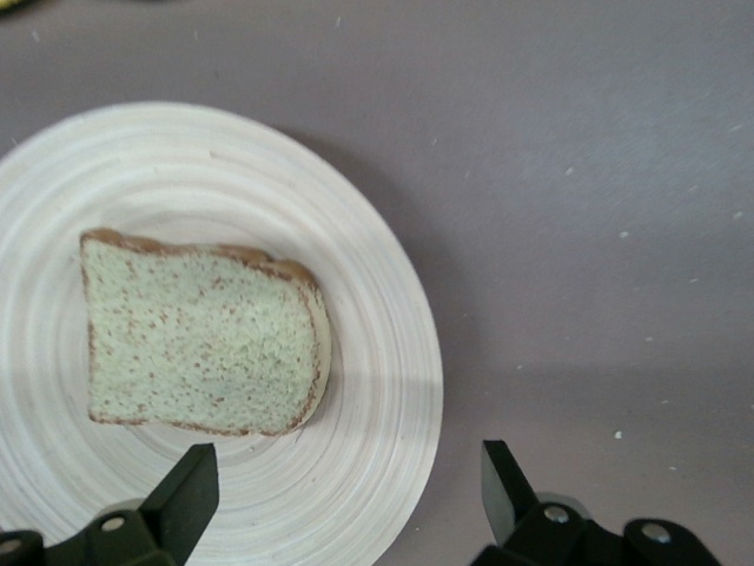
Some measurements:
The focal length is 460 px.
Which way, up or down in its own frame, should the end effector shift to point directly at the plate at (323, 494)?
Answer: down
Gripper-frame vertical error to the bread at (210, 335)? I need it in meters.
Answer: 0.021 m up
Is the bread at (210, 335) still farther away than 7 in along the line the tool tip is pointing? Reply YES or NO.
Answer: NO
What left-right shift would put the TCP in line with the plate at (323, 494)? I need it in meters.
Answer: 0.022 m to the left
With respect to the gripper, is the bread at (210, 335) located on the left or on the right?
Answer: left
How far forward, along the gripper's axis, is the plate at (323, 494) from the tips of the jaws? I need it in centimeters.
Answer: 9.9 cm
